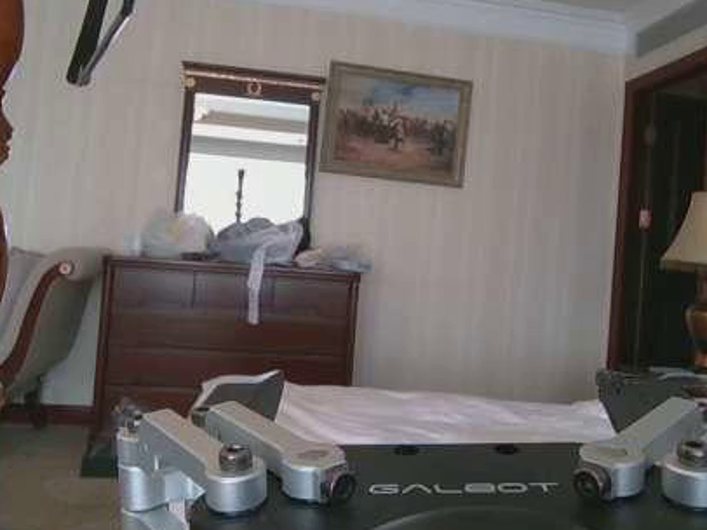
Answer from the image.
What distance separates point (204,229) from the camera? (Unit: meters) Just the number.
Answer:
3.43
In the actual world, point (340,136) is how far from point (129,222)? (Unit: meters) Just the number.
Answer:
1.20
How far does point (514,234) sit from point (204,229)? (Unit: meters) Just the number.
Answer:
1.73
